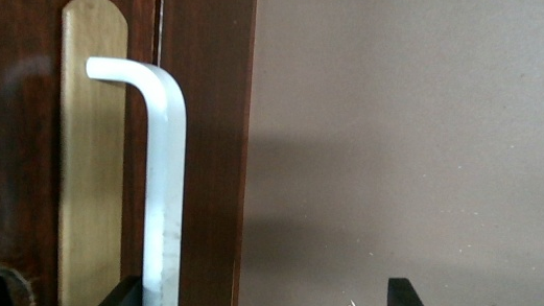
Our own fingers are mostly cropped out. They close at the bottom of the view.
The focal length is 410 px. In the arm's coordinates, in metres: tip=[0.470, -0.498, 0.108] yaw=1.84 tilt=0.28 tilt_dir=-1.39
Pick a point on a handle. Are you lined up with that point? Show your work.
Handle: at (162, 203)
Going straight down, the gripper lands at: (326, 226)
Gap right in the picture ≈ -0.021 m
Gap up in the picture ≈ 0.046 m
Picture right, in the arm's axes = (cos(yaw), sin(yaw)) = (cos(1.84), sin(1.84)) = (-0.266, 0.964)
Picture up, in the arm's axes = (-sin(yaw), cos(yaw)) = (-0.964, -0.266)
Move = gap right × picture right + gap up × picture up = -0.021 × (-0.266, 0.964) + 0.046 × (-0.964, -0.266) = (-0.039, -0.032) m
Target = tip + move = (0.470, -0.498) + (-0.039, -0.032) = (0.431, -0.530) m
Length of the move = √((-0.039)² + (-0.032)²) = 0.050 m
Lined up (within 0.02 m)? 0.050 ≥ 0.02, so no
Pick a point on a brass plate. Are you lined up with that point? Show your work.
Brass plate: at (90, 161)
Going straight down, the gripper lands at: (326, 226)
Gap right in the picture ≈ -0.051 m
Gap up in the picture ≈ 0.059 m
Picture right, in the arm's axes = (cos(yaw), sin(yaw)) = (cos(1.84), sin(1.84)) = (-0.266, 0.964)
Picture up, in the arm's axes = (-sin(yaw), cos(yaw)) = (-0.964, -0.266)
Move = gap right × picture right + gap up × picture up = -0.051 × (-0.266, 0.964) + 0.059 × (-0.964, -0.266) = (-0.043, -0.065) m
Target = tip + move = (0.470, -0.498) + (-0.043, -0.065) = (0.427, -0.563) m
Length of the move = √((-0.043)² + (-0.065)²) = 0.078 m
Lined up (within 0.02 m)? 0.078 ≥ 0.02, so no
